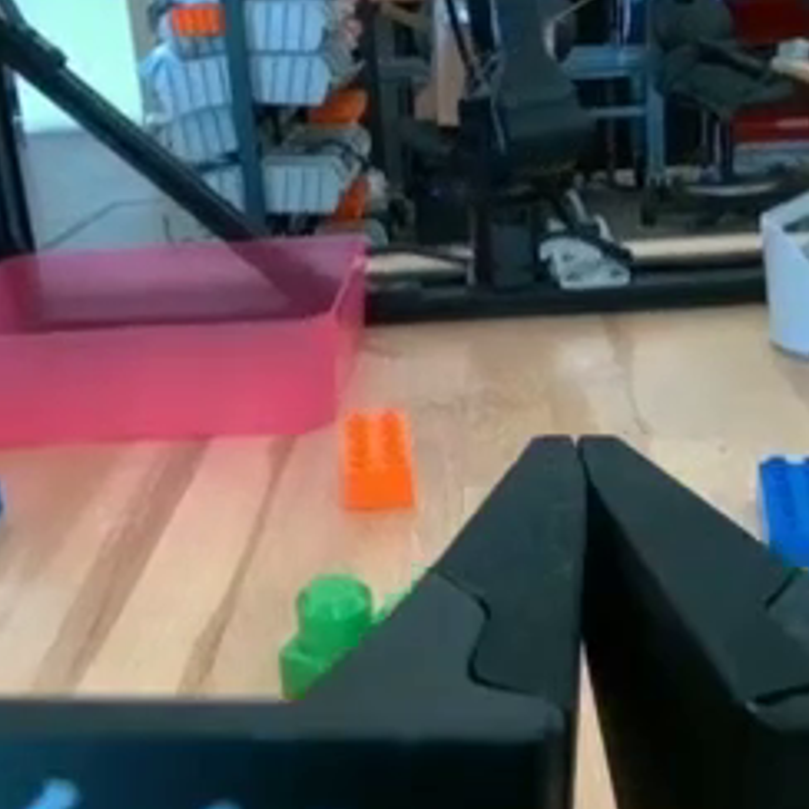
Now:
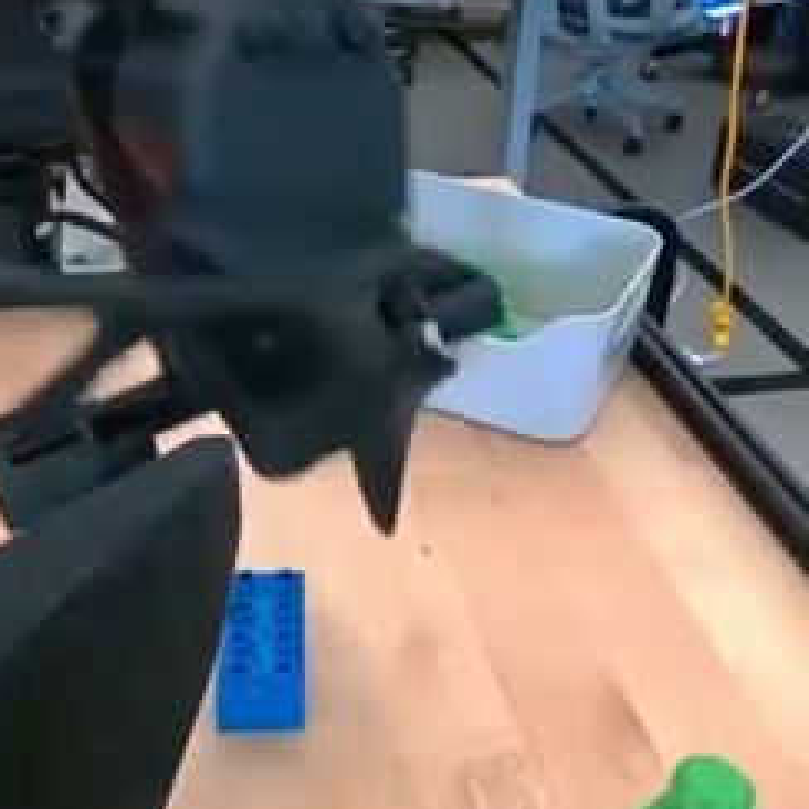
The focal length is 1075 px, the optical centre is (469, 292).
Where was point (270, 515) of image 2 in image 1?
[782, 427]
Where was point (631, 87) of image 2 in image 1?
out of view
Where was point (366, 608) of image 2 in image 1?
out of view
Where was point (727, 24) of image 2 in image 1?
out of view
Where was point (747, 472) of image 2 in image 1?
out of view
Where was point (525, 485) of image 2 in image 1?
out of view
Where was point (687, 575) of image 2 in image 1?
out of view
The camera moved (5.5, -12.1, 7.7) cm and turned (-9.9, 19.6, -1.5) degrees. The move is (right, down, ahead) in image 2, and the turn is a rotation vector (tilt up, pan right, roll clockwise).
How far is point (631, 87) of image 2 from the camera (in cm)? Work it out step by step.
Same point in image 1: out of view, so can't triangulate
Depth by eye ≈ 371.7 cm
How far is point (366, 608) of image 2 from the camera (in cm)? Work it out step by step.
Same point in image 1: out of view, so can't triangulate
Depth by eye ≈ 44.4 cm
